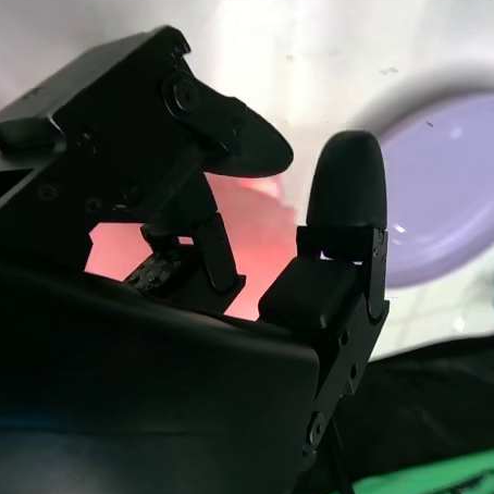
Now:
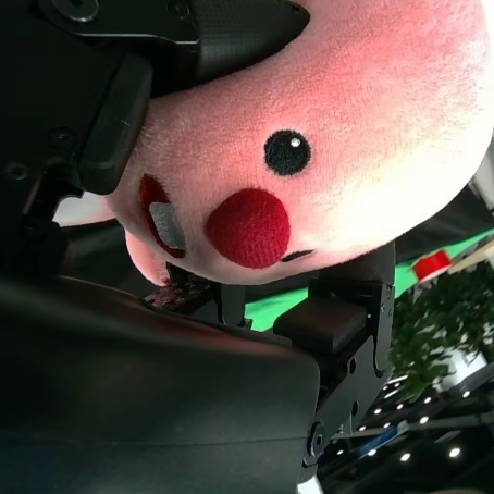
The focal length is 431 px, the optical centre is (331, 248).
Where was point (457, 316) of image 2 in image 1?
out of view
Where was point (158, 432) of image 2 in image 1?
on the gripper
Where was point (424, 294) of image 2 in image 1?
out of view
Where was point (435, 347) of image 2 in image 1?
out of view
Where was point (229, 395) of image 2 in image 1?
on the gripper
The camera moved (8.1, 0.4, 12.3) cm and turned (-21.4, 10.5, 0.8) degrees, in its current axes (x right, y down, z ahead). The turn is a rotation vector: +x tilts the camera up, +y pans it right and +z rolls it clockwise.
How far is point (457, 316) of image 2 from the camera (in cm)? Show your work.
Match in image 1: out of view, so can't triangulate
Estimated depth ≈ 488.0 cm
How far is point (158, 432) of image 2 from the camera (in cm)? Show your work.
Match in image 1: it moves with the camera, so can't triangulate
Estimated depth ≈ 5.8 cm
